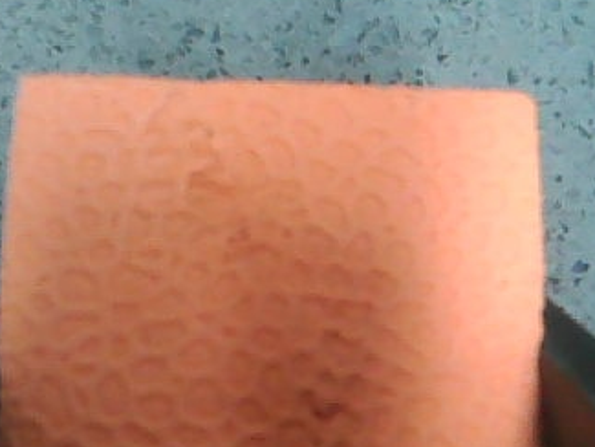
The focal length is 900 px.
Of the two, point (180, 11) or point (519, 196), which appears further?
point (180, 11)

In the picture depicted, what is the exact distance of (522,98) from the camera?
10.3 cm

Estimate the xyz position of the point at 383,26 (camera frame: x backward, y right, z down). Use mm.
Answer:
(-173, 17, -38)

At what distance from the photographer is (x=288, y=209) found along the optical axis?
98 millimetres

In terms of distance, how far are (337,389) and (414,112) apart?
31 millimetres

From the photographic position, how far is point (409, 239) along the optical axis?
9.9 centimetres

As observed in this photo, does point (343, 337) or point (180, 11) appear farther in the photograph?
point (180, 11)

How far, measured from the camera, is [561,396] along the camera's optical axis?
94mm

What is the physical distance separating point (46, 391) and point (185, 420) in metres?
0.015

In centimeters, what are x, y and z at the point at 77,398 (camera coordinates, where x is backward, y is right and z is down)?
(-9.4, -2.3, 1.8)

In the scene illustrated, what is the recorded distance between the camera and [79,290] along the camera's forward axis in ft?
0.313

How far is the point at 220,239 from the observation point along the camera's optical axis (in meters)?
0.097

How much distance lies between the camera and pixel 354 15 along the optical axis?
0.174 m

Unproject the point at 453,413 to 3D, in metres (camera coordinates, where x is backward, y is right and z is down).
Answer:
(-0.097, 0.016, 0.020)

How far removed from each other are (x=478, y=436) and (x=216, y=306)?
0.100 feet

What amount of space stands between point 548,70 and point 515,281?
0.262 ft

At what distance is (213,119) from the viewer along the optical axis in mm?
99

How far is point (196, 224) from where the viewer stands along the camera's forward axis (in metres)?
0.097
